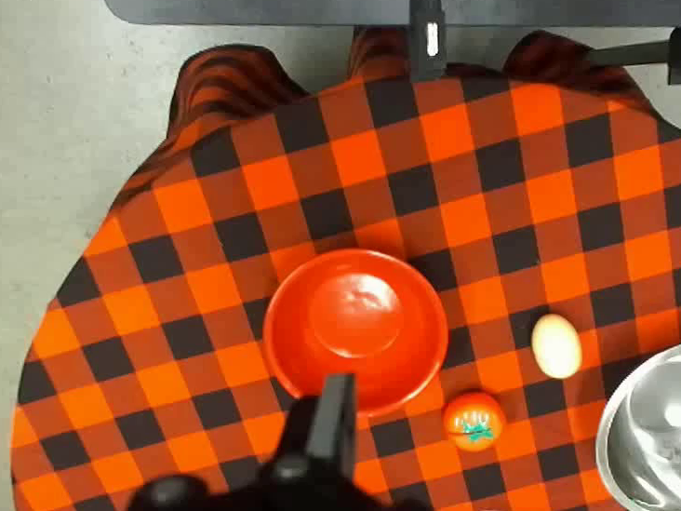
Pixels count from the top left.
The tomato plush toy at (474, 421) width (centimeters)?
Around 5.9 centimeters, I'd say.

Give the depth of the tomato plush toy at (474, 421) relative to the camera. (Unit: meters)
0.665 meters or so.

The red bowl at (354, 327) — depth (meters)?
The red bowl at (354, 327) sits about 0.660 meters away.

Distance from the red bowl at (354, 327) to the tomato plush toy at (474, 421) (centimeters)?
About 14.8 centimeters, straight-line.

